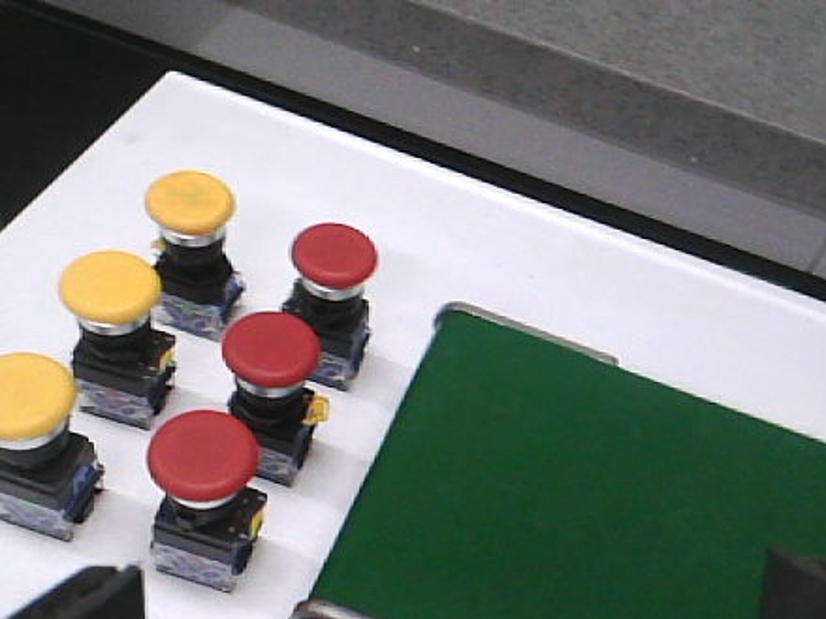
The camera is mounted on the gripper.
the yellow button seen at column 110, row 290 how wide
Around 3.7cm across.
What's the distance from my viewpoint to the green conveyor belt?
34.1cm.
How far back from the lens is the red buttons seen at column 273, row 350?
Looks like 35.9cm.
